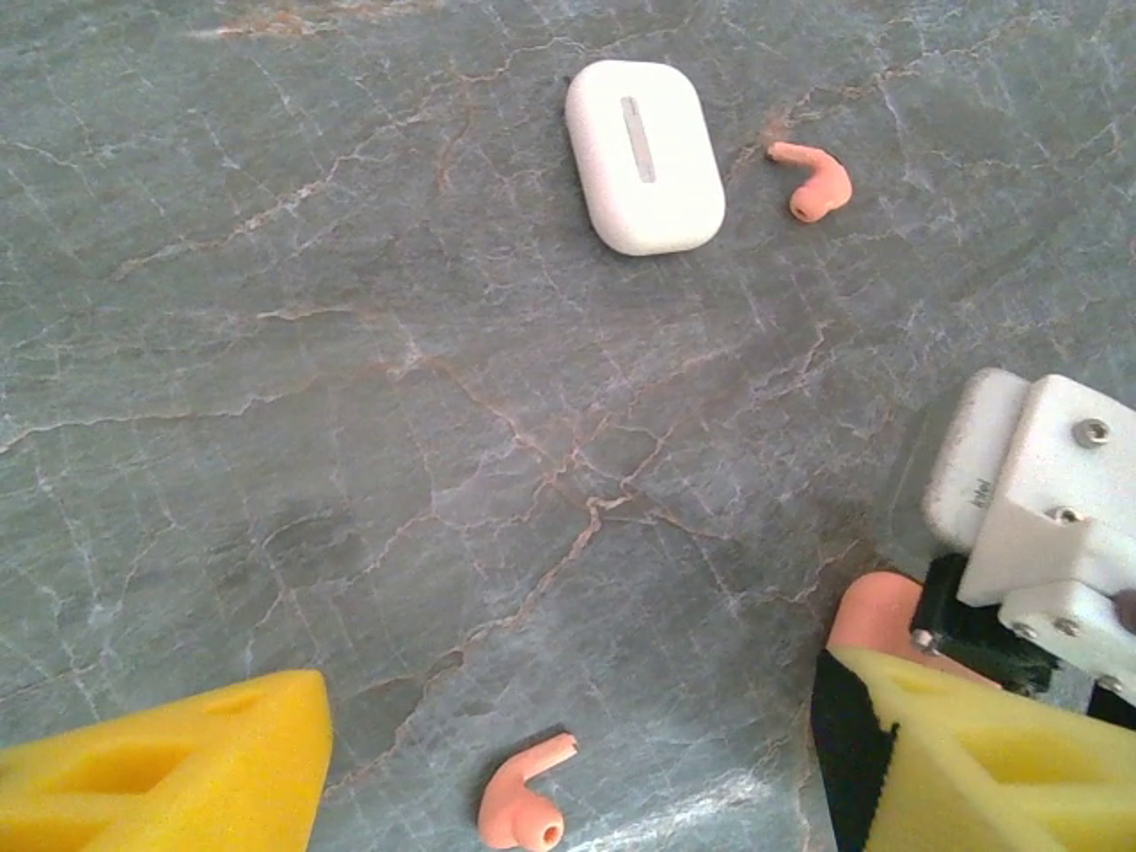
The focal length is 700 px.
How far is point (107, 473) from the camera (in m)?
0.161
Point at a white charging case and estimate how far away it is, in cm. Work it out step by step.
Position in the image: (636, 125)
Endpoints: (621, 61), (668, 250)
Size in the image = sqrt((668 - 621)**2 + (250 - 61)**2) = 195 px
True size ~ 5.7 cm
Distance from the camera = focal length * true size / size in the image = 700 * 5.7 / 195 = 20.5 cm
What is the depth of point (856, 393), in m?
0.243
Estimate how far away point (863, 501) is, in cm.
23.6
